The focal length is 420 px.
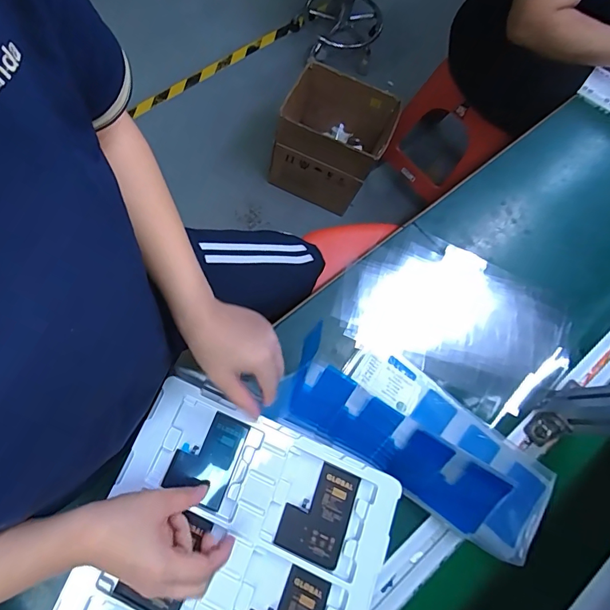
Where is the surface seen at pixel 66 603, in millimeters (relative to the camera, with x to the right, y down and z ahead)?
(-234, 284, 411)

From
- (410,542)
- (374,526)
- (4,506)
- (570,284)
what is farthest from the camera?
(570,284)

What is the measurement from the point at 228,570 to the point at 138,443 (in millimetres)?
152

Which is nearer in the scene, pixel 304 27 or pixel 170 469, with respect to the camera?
pixel 170 469

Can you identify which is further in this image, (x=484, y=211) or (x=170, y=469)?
(x=484, y=211)

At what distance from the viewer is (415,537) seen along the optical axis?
56.1 cm

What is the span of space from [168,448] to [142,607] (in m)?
0.140

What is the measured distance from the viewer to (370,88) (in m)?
1.164

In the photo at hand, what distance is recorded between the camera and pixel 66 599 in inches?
16.19

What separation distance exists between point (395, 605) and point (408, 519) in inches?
3.52

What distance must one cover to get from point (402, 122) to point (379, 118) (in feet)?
0.263

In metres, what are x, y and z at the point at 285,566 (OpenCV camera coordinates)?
(-0.026, 0.258, 0.458)

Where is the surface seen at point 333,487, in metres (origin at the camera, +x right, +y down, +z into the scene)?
(0.024, 0.190, 0.484)

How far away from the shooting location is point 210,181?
1520 mm

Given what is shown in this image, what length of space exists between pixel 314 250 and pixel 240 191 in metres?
0.884

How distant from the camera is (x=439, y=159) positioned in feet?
4.990

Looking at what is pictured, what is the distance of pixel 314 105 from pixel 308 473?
98.2cm

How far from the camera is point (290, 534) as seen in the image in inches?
18.28

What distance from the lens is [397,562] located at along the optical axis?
0.554 meters

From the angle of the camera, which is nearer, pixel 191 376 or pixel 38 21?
pixel 38 21

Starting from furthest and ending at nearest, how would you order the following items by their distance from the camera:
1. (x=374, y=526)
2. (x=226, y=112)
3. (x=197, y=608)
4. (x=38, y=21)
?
(x=226, y=112), (x=374, y=526), (x=197, y=608), (x=38, y=21)

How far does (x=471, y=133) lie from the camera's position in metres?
1.134

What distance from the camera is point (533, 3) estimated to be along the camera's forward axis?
732 millimetres
